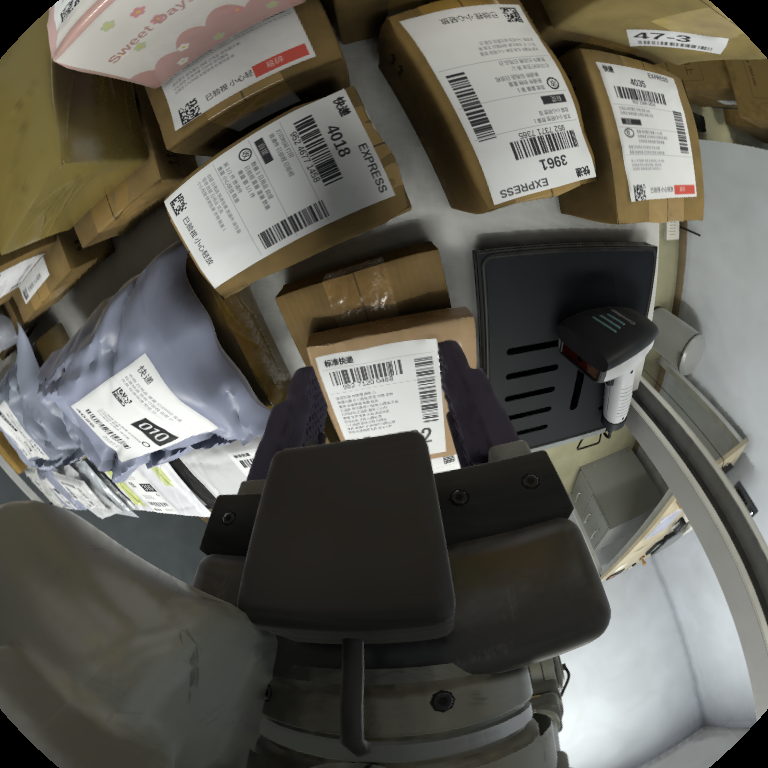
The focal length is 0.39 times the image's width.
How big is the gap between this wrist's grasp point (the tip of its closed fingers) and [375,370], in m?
0.070

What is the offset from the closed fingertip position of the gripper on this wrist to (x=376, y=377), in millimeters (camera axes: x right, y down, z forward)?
(-3, -1, 73)

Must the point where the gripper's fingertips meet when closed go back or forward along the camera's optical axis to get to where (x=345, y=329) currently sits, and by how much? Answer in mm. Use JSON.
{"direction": "forward", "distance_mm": 68}

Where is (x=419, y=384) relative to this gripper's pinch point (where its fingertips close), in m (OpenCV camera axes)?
(0.030, 0.005, 0.078)

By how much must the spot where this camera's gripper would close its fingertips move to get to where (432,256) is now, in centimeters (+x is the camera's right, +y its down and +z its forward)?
(3.8, -8.8, 4.6)

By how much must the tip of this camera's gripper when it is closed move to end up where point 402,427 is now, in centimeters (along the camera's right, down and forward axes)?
(1.9, 4.2, 10.6)

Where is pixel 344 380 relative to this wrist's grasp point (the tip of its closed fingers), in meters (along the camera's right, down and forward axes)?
(-0.028, 0.002, 0.074)

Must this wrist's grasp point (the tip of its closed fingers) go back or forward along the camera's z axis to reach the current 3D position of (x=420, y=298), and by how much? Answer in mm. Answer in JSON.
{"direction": "forward", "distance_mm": 64}

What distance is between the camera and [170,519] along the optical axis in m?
1.839

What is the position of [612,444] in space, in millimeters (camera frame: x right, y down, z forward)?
(1798, 476, 1883)

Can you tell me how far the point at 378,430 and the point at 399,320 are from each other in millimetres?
100

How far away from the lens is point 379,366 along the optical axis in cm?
22.6

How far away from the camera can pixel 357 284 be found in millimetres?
215

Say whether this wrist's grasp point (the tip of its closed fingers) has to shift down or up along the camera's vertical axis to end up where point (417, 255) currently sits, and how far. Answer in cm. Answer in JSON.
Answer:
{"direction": "up", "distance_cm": 8.8}

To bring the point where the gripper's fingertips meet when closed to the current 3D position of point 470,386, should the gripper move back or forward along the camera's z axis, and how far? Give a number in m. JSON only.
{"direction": "back", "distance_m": 0.046}

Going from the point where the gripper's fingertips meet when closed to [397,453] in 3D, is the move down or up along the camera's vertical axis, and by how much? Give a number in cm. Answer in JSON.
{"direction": "down", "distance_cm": 1.6}

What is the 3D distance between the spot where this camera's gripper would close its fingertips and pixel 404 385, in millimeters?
81

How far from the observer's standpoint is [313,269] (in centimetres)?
23.8

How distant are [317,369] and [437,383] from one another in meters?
0.094

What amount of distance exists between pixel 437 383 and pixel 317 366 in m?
0.094
